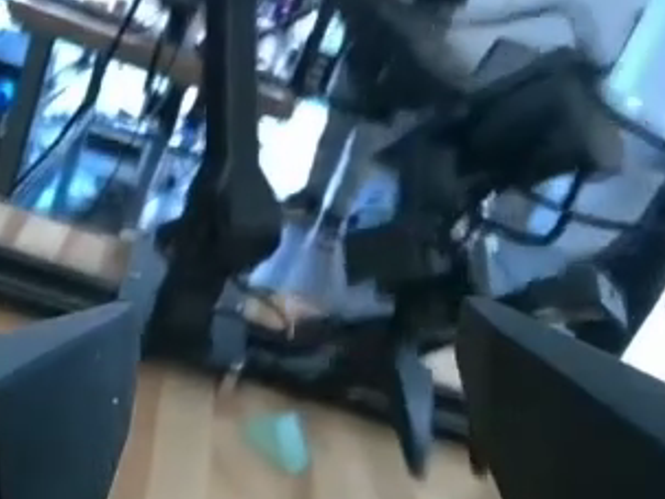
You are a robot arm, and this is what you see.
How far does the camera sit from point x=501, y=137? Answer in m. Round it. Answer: 0.43
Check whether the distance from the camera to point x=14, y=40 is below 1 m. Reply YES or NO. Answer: NO
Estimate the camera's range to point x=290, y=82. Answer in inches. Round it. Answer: 77
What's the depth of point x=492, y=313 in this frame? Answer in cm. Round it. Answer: 10
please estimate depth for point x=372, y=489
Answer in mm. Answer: 600
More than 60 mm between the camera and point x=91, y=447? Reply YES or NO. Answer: YES
